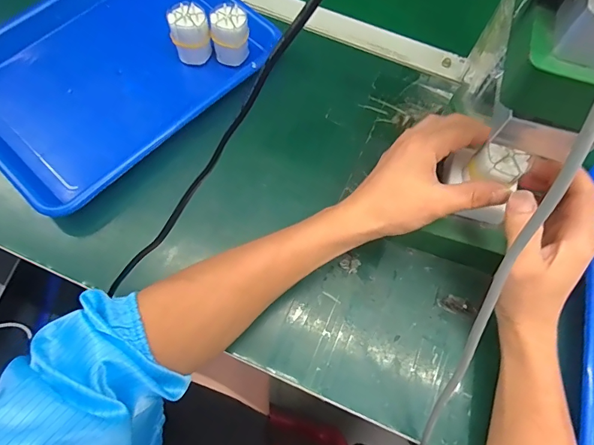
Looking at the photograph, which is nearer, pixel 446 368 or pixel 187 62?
pixel 446 368

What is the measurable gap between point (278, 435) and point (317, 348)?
2.062ft

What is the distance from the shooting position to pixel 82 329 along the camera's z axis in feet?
0.958

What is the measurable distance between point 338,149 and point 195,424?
0.368 meters

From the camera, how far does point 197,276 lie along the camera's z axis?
12.85 inches

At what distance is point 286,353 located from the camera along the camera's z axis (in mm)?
378

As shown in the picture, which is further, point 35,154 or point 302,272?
point 35,154

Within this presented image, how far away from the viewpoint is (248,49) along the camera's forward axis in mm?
487

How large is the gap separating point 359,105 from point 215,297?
0.295 m

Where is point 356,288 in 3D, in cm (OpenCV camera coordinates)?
(5.9, 6.6, 40.5)

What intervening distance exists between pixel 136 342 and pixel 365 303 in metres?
0.212

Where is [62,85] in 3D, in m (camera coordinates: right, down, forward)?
(-0.284, -0.166, 0.491)

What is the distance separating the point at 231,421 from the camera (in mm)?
511

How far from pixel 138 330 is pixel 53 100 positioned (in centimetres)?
33.3

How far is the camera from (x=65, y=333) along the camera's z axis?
0.971ft

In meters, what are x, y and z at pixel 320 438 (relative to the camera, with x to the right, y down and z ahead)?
(0.052, 0.488, 0.912)

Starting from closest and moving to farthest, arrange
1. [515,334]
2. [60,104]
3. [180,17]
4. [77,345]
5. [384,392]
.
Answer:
[77,345], [515,334], [384,392], [180,17], [60,104]

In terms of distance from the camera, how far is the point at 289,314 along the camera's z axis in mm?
390

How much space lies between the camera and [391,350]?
1.259ft

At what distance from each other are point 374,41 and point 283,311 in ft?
1.172

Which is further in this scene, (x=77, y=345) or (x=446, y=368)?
(x=446, y=368)

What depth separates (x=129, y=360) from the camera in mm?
292

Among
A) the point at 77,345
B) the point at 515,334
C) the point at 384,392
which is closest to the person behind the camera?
the point at 77,345
